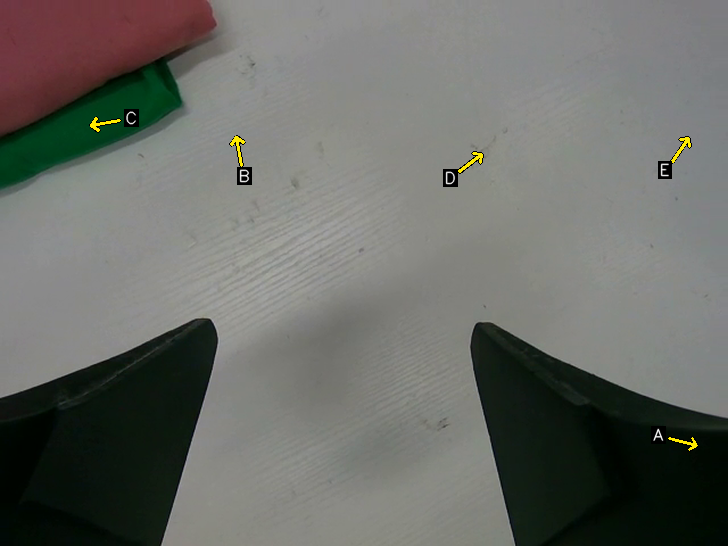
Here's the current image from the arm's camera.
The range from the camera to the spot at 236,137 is 0.296m.
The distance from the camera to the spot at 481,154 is 0.306m.
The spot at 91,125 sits 0.269m from the camera.
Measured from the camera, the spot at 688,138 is 0.317m away.
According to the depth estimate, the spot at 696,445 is 0.052m from the camera.
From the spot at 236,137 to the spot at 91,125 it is 0.086m.
